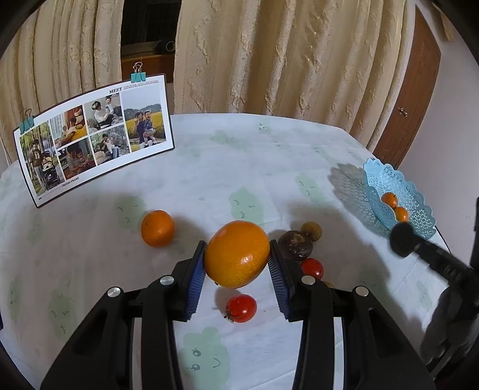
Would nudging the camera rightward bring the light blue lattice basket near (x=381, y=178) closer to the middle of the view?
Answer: Yes
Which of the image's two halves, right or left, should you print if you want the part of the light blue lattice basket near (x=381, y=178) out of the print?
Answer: Left
